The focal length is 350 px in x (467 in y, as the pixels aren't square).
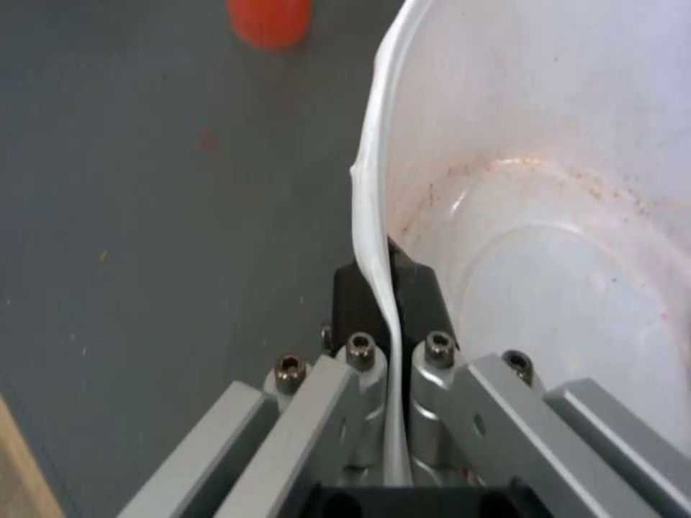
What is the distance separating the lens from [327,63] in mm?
232

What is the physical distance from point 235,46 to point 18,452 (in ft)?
0.645

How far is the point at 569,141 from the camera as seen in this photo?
0.176m

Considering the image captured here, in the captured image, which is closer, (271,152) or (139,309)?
(139,309)

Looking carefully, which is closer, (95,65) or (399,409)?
(399,409)

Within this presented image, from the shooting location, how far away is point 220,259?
17.6 centimetres

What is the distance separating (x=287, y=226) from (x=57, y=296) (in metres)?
0.110

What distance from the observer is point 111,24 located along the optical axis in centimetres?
23.0

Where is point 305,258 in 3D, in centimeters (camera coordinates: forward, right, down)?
(18.0, -2.0, 0.0)

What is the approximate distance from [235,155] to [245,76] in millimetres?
48

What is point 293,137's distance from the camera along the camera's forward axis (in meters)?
0.207

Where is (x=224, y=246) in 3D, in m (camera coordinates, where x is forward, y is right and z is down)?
(0.178, -0.062, -0.005)

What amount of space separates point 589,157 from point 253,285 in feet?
0.580

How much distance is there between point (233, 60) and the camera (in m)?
0.226

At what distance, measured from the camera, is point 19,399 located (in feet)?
0.474

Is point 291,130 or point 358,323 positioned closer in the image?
point 358,323

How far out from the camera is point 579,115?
16.9 cm
